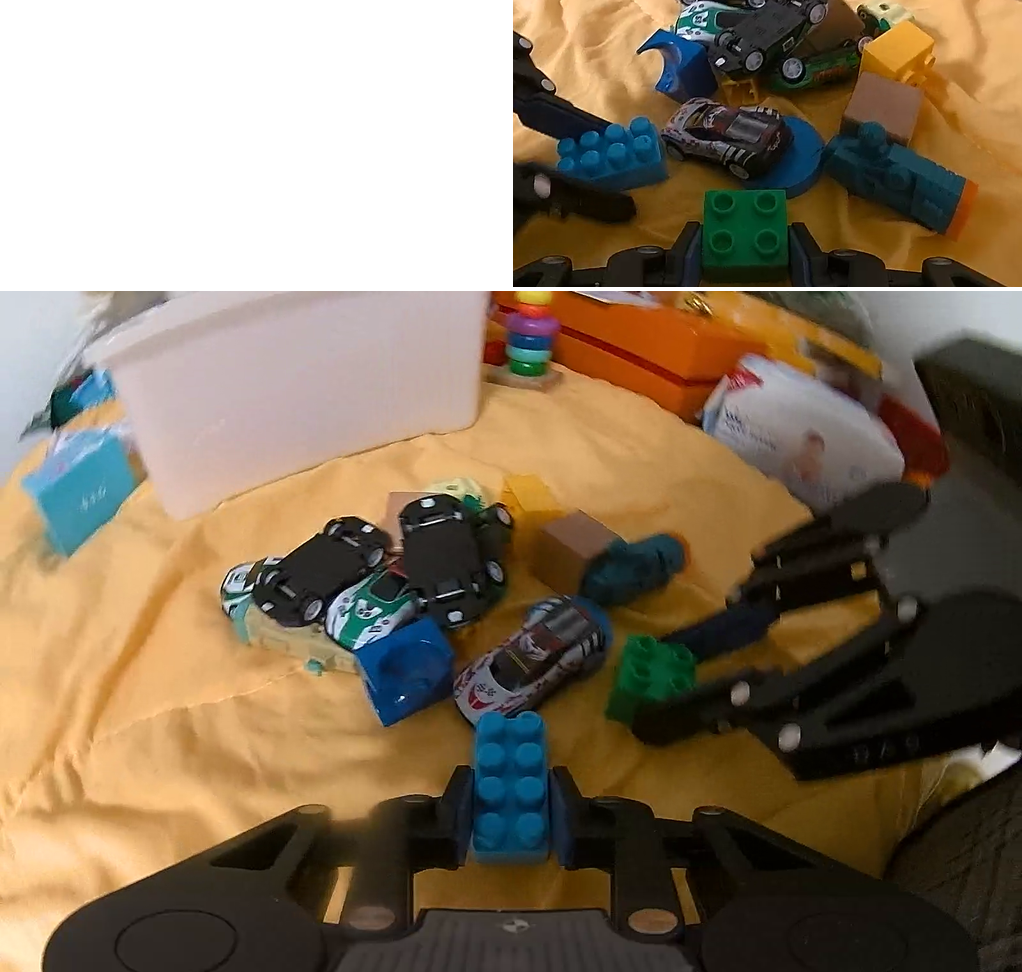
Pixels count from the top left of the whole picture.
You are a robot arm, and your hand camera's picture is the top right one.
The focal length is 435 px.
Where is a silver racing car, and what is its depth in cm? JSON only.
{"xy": [727, 136], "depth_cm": 17.3}
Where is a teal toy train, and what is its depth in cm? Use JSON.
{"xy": [896, 176], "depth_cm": 15.0}
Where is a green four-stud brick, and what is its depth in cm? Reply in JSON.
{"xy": [745, 232], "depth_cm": 13.9}
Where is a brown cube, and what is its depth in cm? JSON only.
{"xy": [885, 107], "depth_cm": 16.8}
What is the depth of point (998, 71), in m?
0.207
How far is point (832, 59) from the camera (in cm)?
19.8
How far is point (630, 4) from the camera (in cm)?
28.2
